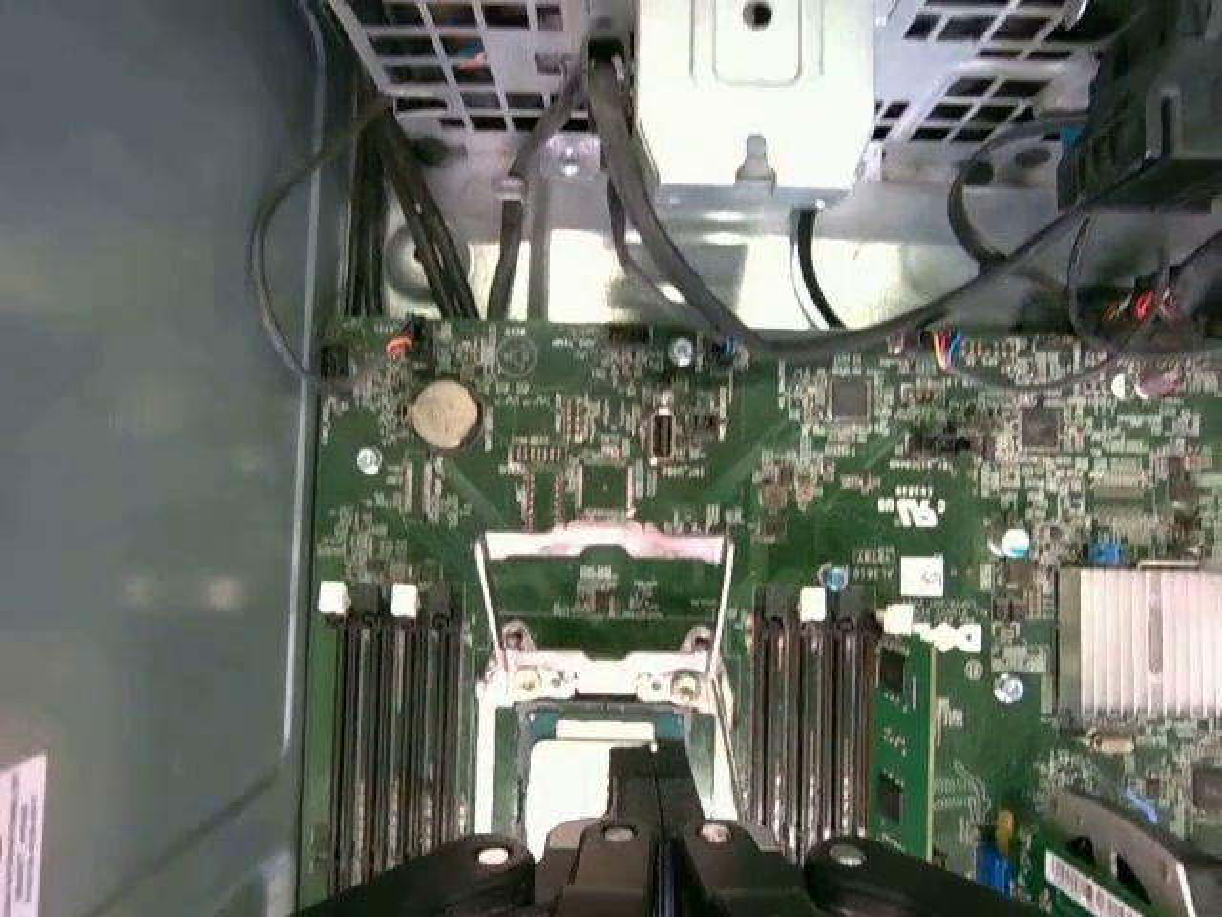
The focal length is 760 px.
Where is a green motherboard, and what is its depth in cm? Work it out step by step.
Location: (860, 533)
Edges: (314, 611), (1093, 611)
Apparent span = 1093 - 314 = 779 px
True span ~ 22.3 cm
Depth = focal length * true span / apparent span = 760 * 22.3 / 779 = 21.8 cm
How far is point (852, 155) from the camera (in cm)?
15.2
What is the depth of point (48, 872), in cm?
12.8
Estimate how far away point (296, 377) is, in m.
0.221
